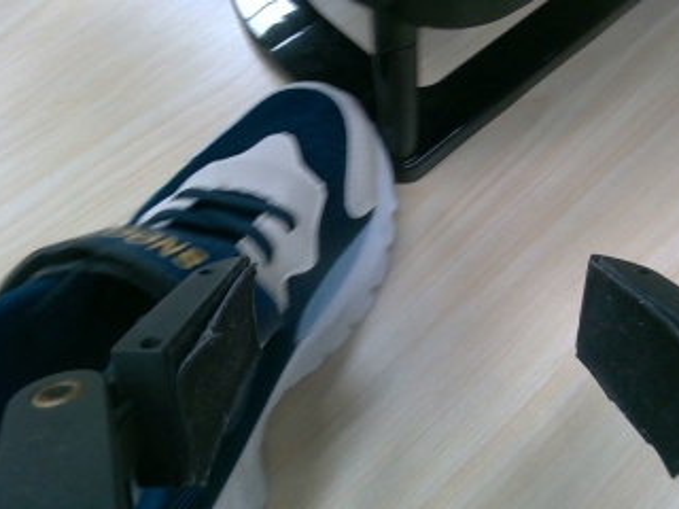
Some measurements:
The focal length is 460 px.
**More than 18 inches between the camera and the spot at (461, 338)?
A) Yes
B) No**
B)

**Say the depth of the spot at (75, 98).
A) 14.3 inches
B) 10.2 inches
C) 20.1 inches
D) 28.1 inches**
B)

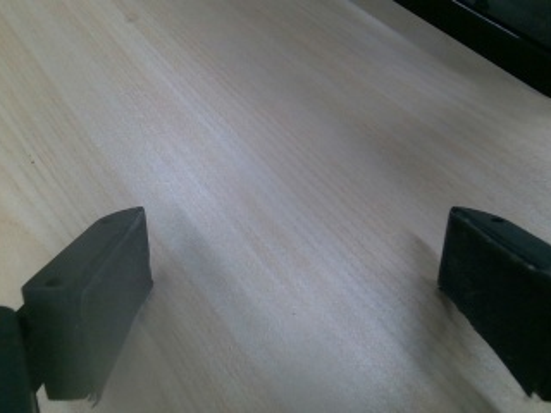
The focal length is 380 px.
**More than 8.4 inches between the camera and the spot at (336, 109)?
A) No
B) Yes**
A)

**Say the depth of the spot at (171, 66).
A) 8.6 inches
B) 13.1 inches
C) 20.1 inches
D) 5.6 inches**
D)

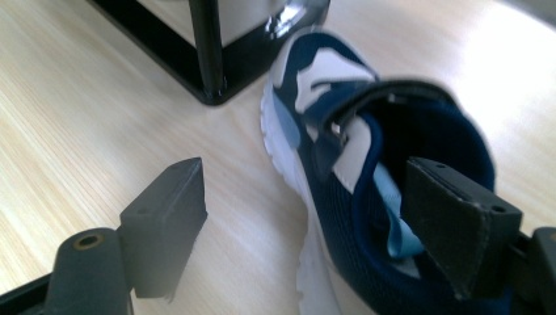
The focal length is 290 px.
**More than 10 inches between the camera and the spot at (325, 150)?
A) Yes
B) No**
B)

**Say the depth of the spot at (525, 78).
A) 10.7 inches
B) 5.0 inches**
A)

